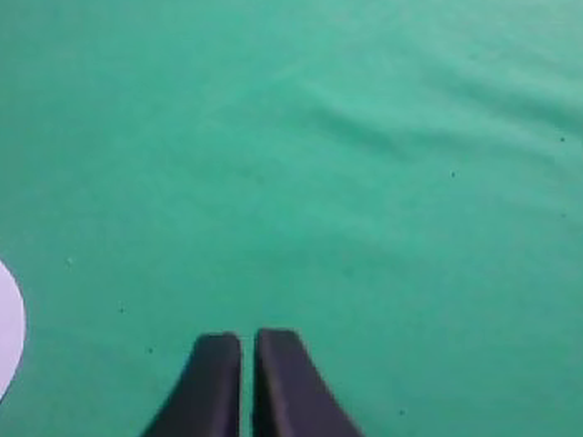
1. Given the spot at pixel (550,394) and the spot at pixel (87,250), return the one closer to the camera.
spot at pixel (550,394)
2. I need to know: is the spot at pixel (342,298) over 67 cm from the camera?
nope
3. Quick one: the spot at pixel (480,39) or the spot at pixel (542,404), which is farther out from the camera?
spot at pixel (480,39)
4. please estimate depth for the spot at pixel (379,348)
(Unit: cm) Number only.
34.0
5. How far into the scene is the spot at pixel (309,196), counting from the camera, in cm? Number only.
38.4
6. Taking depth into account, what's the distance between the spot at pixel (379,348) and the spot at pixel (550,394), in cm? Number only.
6.6
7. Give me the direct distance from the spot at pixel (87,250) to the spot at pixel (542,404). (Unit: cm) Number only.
20.6
